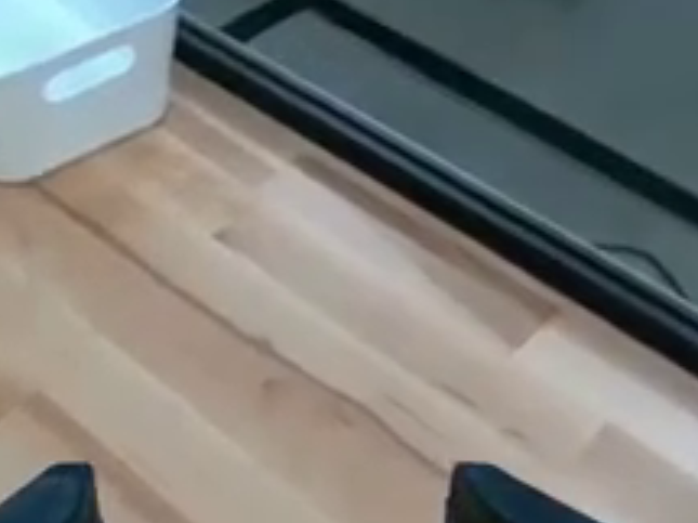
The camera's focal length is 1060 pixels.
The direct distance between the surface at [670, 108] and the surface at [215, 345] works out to 171 cm.
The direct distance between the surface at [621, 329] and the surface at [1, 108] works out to 34 cm.
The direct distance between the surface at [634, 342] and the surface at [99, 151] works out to 31 cm.
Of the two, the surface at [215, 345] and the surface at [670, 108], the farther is the surface at [670, 108].
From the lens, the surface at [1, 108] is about 54 cm away.
